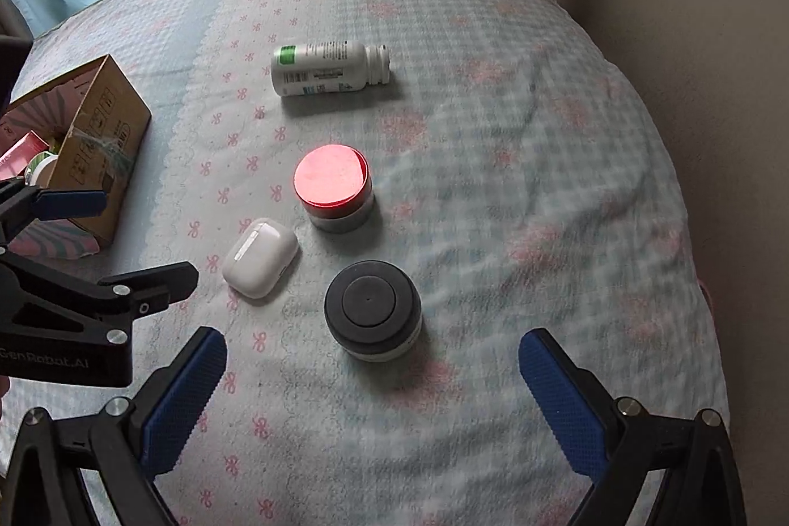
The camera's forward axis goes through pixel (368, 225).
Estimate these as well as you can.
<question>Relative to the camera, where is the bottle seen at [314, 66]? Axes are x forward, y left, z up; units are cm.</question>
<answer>(27.6, 4.8, 14.5)</answer>
